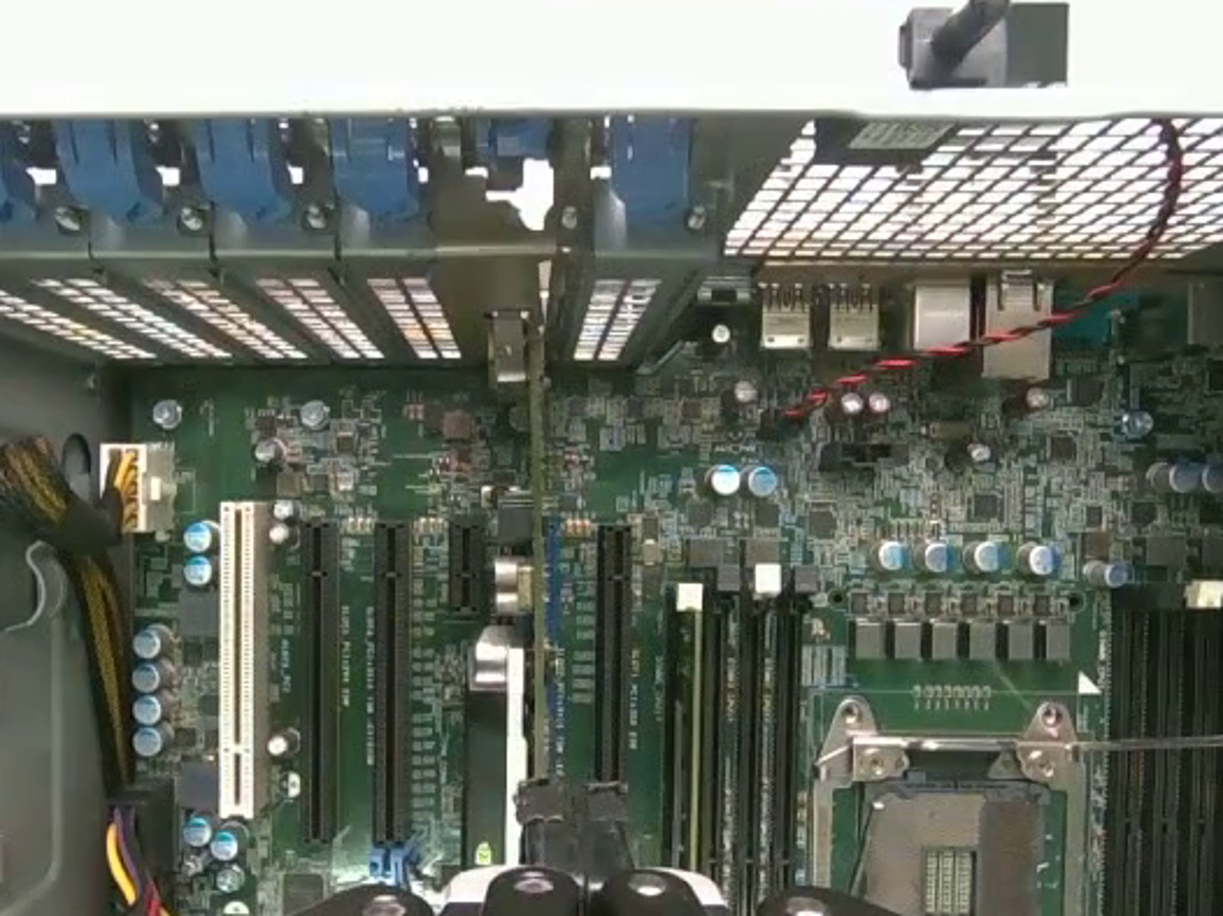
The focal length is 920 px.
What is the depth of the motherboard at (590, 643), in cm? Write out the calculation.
Actual size ≈ 28.2 cm
Edge pixels: (138, 643), (1161, 643)
Size in the image = 1161 - 138 = 1023 px
Distance = focal length · actual size / size in the image = 920 · 28.2 / 1023 = 25.4 cm
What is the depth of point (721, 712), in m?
0.252
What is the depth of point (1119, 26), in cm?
10.4
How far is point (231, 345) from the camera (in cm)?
22.2
